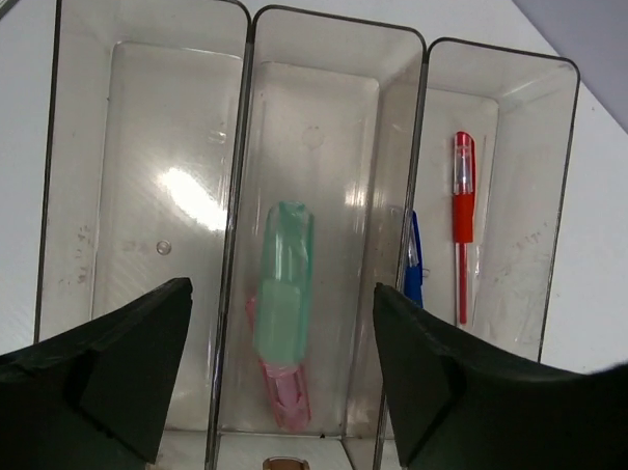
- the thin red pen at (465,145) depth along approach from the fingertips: 11.9 cm
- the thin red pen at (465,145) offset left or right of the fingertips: 10.7 cm to the right
